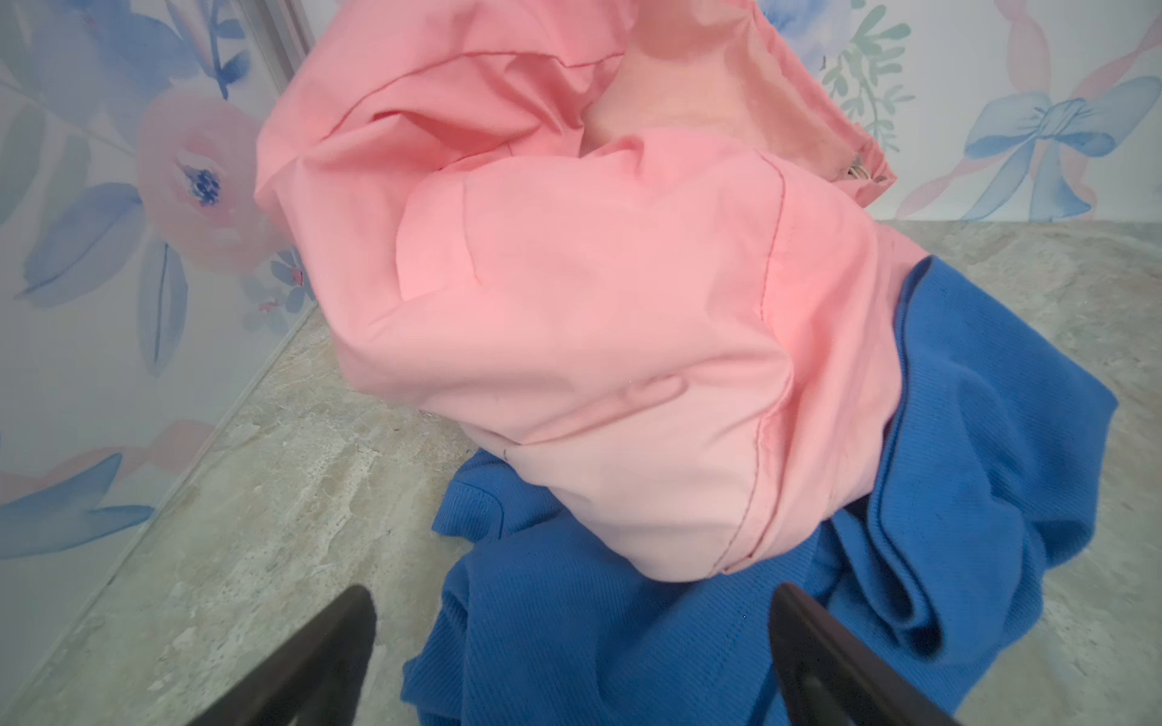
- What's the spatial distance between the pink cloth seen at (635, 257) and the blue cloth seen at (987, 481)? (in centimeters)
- 18.8cm
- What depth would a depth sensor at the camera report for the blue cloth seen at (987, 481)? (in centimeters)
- 18.2cm
